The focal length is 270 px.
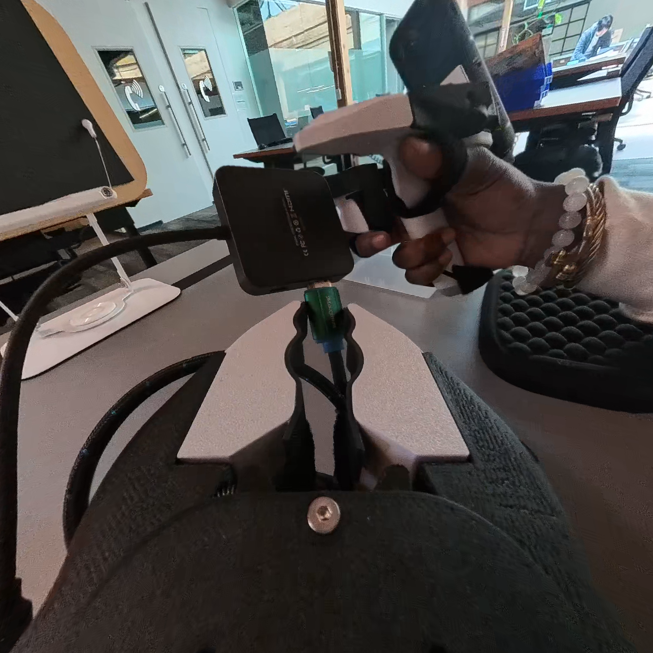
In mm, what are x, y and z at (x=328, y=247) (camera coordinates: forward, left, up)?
(140, -1, 40)

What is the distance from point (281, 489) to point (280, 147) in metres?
2.612

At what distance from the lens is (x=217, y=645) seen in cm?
3.7

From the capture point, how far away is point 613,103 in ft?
3.504

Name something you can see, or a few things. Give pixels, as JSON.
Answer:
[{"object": "grey table", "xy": [530, 441]}]

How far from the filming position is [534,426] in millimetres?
187

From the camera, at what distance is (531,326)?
0.233 metres

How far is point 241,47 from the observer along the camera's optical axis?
4471 millimetres

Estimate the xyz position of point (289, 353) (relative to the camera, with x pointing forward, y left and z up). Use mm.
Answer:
(94, 13, -9)

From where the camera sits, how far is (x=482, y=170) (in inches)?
6.29

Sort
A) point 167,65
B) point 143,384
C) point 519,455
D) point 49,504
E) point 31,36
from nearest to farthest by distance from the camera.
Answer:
point 519,455 → point 143,384 → point 49,504 → point 31,36 → point 167,65

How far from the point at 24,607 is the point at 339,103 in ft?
16.951

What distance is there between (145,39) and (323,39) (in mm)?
2847

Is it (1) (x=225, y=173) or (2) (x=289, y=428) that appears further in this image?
(1) (x=225, y=173)

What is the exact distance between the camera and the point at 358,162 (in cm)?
223.2

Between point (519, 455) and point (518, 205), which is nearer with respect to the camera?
point (519, 455)

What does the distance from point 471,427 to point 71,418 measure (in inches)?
14.02

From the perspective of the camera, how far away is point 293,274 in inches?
5.02
